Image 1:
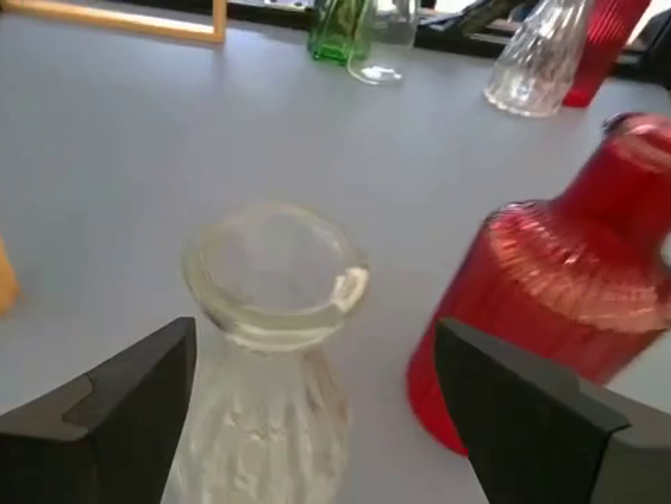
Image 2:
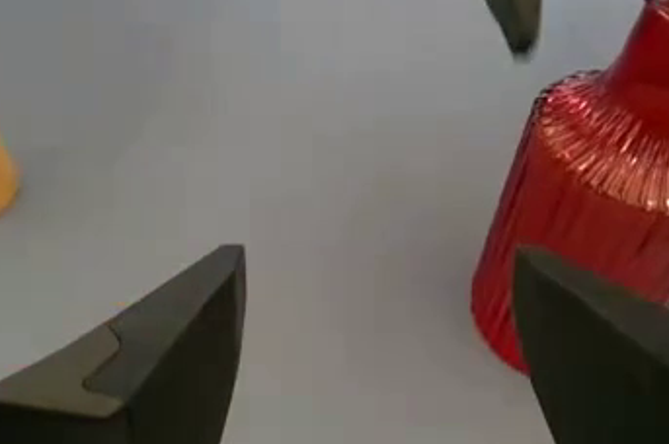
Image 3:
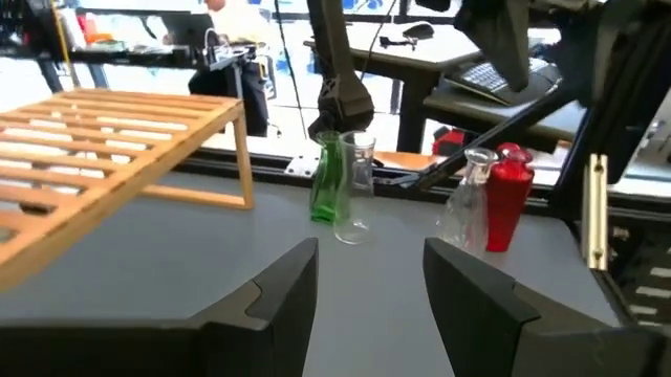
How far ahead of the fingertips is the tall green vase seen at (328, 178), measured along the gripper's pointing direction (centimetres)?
35.9 cm
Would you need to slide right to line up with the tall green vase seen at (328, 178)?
No
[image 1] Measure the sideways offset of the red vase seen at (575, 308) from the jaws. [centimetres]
Right: 7.2 cm
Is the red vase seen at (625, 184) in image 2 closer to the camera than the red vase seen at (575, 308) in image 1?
No
